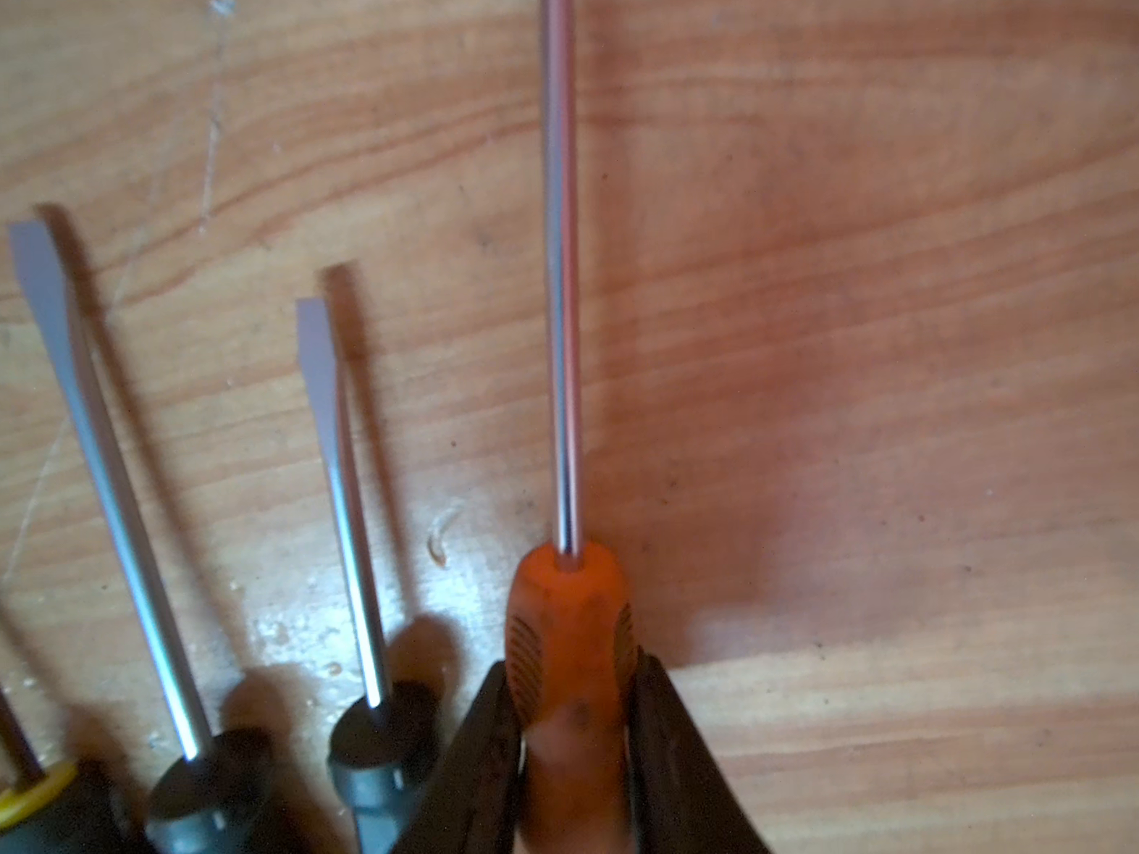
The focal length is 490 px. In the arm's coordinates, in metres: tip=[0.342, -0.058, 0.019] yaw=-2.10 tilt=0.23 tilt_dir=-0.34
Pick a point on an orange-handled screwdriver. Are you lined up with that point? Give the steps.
Orange-handled screwdriver: pixel (571, 647)
Spot straight below the gripper: (578, 689)
Error right in the picture ≈ 0.000 m
Error up in the picture ≈ 0.021 m
Picture right, in the arm's axes = (cos(yaw), sin(yaw)) = (cos(-2.10), sin(-2.10)) = (-0.505, -0.863)
Picture up, in the arm's axes = (-sin(yaw), cos(yaw)) = (0.863, -0.505)
Move = error right × picture right + error up × picture up = 0.000 × (-0.505, -0.863) + 0.021 × (0.863, -0.505) = (0.018, -0.011) m
Goal = tip + move = (0.342, -0.058) + (0.018, -0.011) = (0.360, -0.069) m
Distance to move = √(0.018² + (-0.011)²) = 0.021 m
Lined up (within 0.02 m)? 0.021 ≥ 0.02, so no
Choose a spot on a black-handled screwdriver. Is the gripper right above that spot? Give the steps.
Black-handled screwdriver: pixel (55, 810)
Spot straight below the gripper: (578, 689)
Error right in the picture ≈ -0.110 m
Error up in the picture ≈ -0.030 m
Picture right, in the arm's axes = (cos(yaw), sin(yaw)) = (cos(-2.10), sin(-2.10)) = (-0.505, -0.863)
Picture up, in the arm's axes = (-sin(yaw), cos(yaw)) = (0.863, -0.505)
Move = error right × picture right + error up × picture up = -0.110 × (-0.505, -0.863) + (-0.030) × (0.863, -0.505) = (0.030, 0.110) m
Goal = tip + move = (0.342, -0.058) + (0.030, 0.110) = (0.372, 0.052) m
Distance to move = √(0.030² + 0.110²) = 0.114 m
Lined up (within 0.02 m)? 0.114 ≥ 0.02, so no
